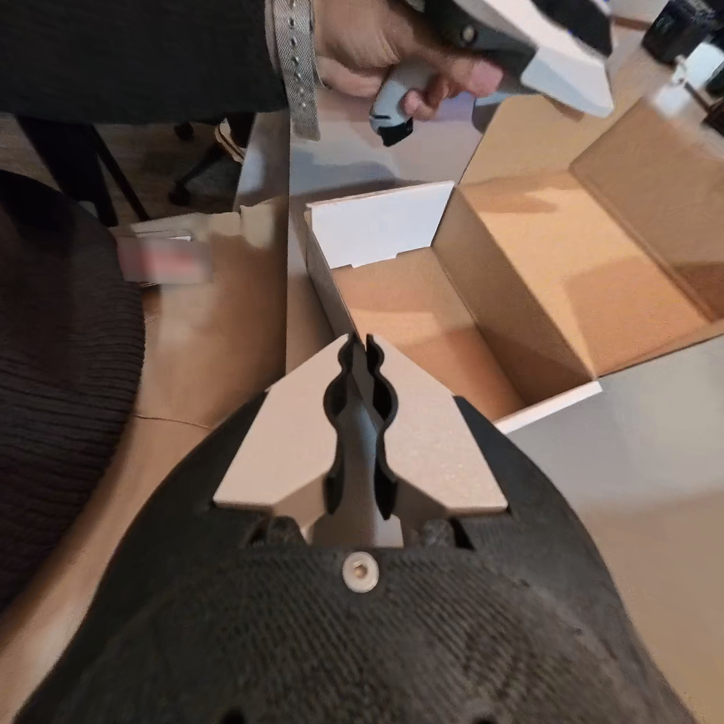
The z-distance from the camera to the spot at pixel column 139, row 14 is 18.1 centimeters.
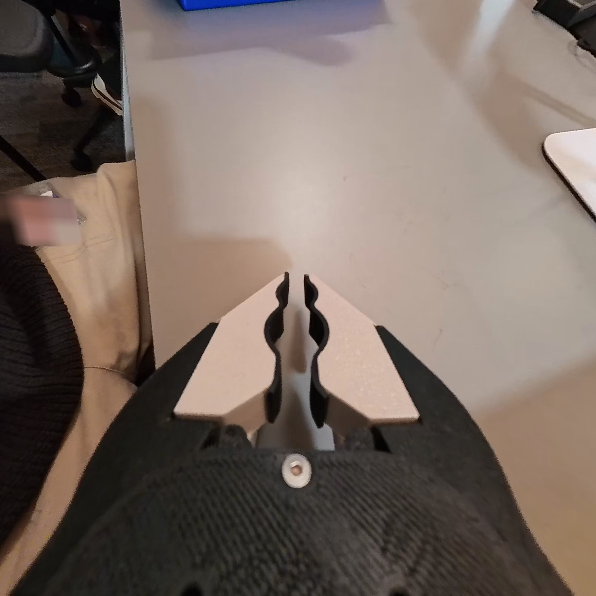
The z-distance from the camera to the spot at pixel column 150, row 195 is 18.3 centimeters.
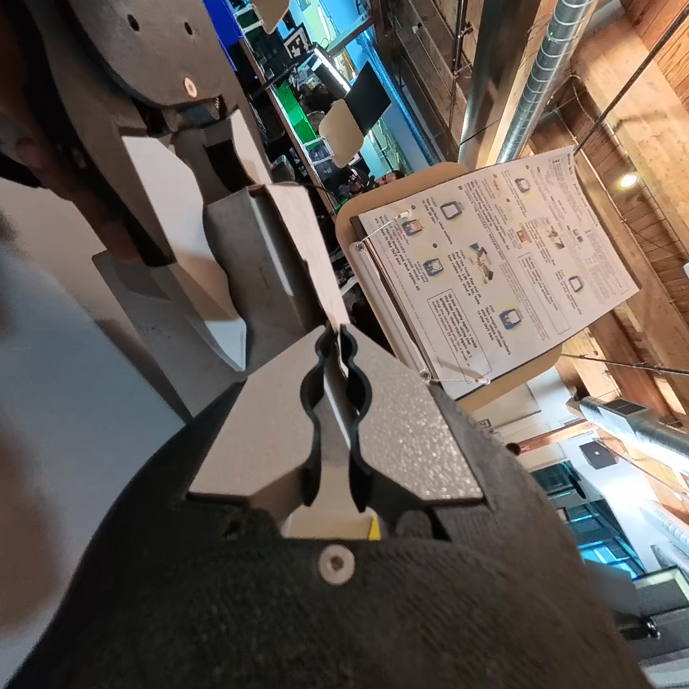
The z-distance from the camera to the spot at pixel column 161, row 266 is 11.6 centimeters.
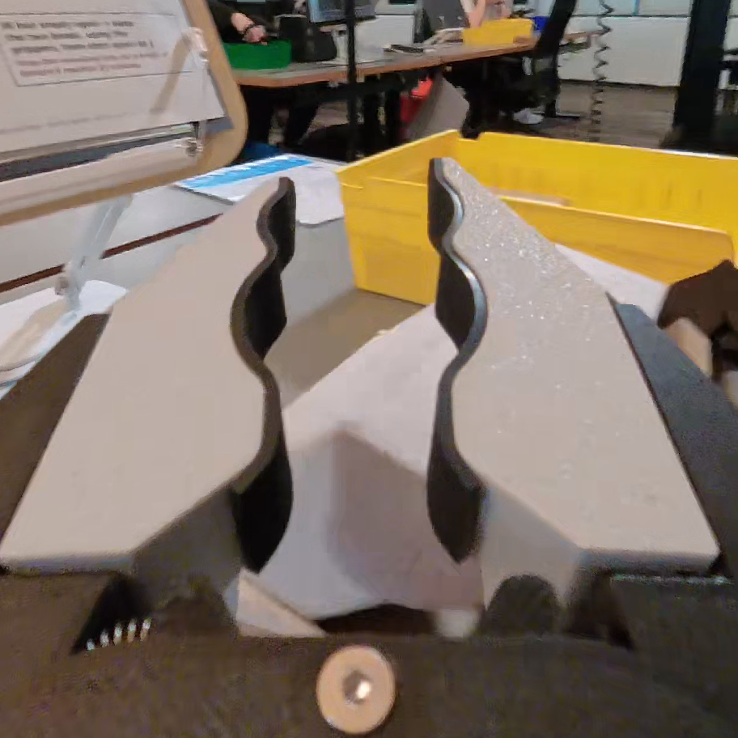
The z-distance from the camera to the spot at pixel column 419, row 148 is 57.9 centimeters.
